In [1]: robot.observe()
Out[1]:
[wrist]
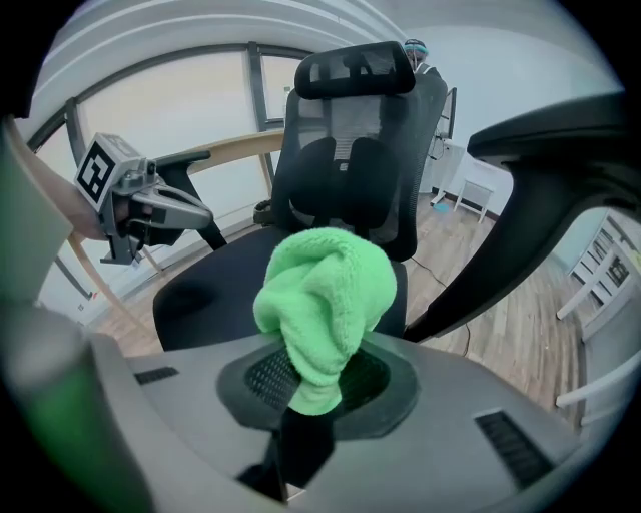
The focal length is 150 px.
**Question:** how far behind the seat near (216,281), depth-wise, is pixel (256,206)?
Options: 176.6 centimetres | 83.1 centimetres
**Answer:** 83.1 centimetres

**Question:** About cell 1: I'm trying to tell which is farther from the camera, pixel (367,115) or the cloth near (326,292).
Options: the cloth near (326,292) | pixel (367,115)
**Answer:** pixel (367,115)

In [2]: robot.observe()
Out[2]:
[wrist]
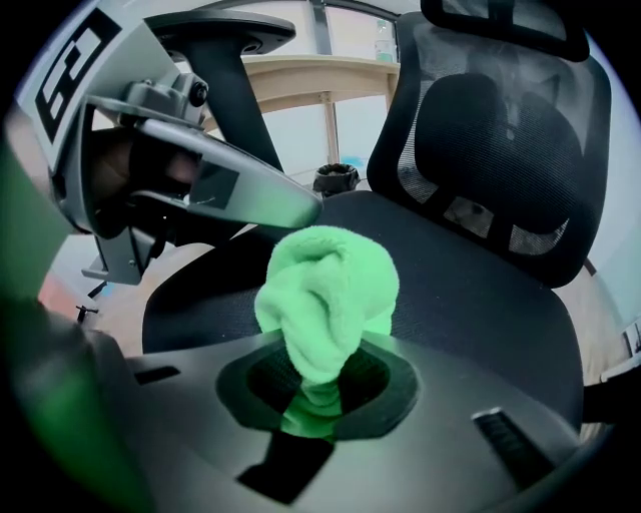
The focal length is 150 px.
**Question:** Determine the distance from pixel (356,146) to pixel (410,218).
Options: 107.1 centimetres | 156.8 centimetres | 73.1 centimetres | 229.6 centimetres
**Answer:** 156.8 centimetres

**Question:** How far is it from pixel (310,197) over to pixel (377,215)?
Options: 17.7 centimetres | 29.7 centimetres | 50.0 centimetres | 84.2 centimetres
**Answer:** 17.7 centimetres

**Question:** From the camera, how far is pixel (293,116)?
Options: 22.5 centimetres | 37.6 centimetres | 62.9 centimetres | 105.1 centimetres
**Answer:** 105.1 centimetres

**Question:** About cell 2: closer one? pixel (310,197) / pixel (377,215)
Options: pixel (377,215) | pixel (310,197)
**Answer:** pixel (310,197)

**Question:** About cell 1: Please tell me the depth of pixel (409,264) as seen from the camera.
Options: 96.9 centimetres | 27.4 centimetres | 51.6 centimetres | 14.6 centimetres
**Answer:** 96.9 centimetres

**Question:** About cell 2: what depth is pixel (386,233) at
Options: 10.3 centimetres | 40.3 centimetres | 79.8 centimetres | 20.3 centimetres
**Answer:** 20.3 centimetres

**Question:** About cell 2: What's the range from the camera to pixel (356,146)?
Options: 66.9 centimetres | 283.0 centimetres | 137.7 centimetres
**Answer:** 137.7 centimetres

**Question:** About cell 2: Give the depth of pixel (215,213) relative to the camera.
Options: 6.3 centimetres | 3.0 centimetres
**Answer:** 6.3 centimetres

